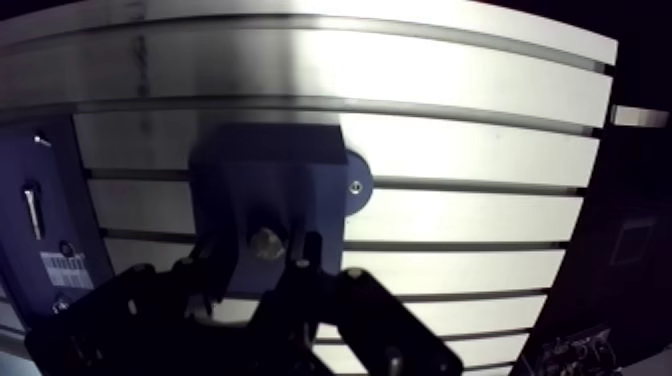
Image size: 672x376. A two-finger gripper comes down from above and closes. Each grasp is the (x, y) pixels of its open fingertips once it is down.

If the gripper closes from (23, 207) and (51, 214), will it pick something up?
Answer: Yes

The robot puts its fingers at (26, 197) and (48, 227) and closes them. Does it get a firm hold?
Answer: No

